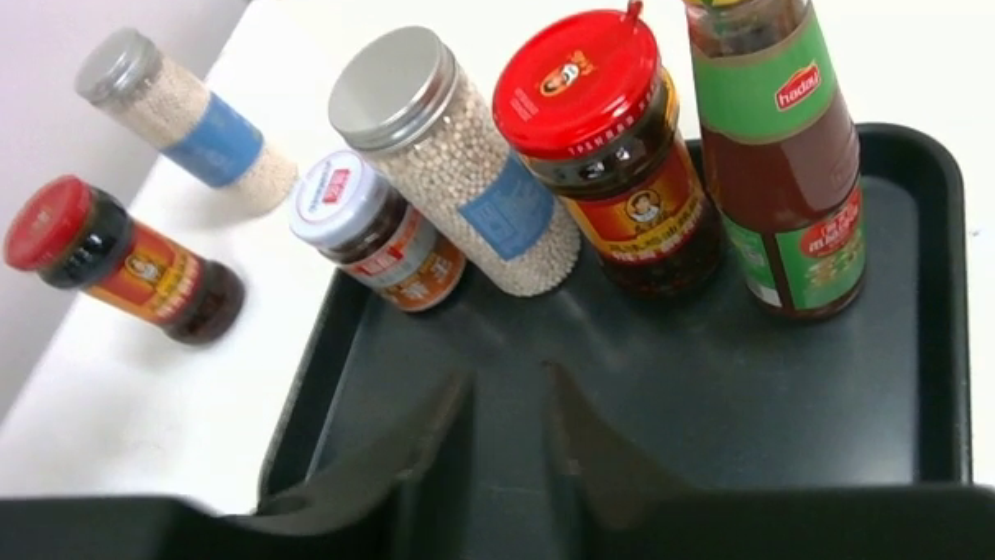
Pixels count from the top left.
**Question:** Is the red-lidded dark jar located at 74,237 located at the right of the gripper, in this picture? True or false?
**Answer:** false

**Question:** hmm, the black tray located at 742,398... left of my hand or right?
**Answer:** Right, judging by the image.

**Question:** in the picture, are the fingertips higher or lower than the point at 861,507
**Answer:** The fingertips are higher in the picture.

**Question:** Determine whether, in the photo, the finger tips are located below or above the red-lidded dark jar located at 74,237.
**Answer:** In the photo, the finger tips are below the red-lidded dark jar located at 74,237.

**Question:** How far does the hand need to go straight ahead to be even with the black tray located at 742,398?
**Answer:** Estimated 0.071 meters.

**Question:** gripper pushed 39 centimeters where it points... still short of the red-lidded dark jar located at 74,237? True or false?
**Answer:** false

